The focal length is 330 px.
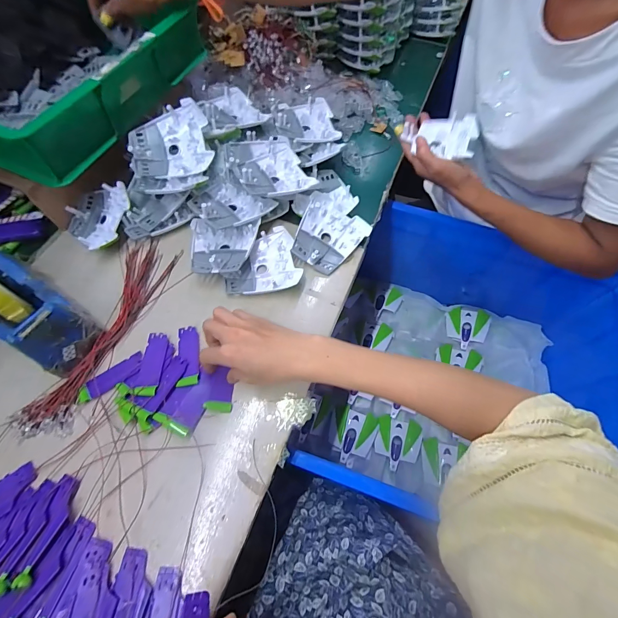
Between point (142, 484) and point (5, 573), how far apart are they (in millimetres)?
124

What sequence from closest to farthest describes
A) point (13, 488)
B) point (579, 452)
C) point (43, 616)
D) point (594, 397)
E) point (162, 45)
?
point (579, 452) → point (43, 616) → point (13, 488) → point (162, 45) → point (594, 397)

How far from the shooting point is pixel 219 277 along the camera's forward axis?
0.468m

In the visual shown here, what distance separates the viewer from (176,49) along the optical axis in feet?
1.654

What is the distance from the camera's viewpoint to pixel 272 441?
1.222 ft

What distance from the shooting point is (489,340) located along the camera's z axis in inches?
28.64

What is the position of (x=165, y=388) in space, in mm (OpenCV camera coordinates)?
(-168, 93, 384)

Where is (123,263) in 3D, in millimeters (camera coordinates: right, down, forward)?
(-267, -65, 472)

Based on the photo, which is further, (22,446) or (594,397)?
(594,397)

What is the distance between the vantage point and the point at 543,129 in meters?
0.436

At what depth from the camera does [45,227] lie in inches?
19.24

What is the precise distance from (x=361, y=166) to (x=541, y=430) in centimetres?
47.8

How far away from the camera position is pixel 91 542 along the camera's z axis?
0.319m

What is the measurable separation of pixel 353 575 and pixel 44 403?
411mm

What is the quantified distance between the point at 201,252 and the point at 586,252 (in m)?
0.544

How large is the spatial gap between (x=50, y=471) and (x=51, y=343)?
0.135 m

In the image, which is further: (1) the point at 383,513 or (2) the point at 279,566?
(1) the point at 383,513

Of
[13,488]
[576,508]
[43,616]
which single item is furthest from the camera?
[13,488]

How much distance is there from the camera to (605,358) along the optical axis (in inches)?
22.43

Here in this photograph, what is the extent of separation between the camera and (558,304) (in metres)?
0.678

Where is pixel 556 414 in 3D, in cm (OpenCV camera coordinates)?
(19.8, 8.4, 26.2)

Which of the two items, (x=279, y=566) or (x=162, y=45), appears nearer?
(x=279, y=566)

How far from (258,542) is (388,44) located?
0.926 m
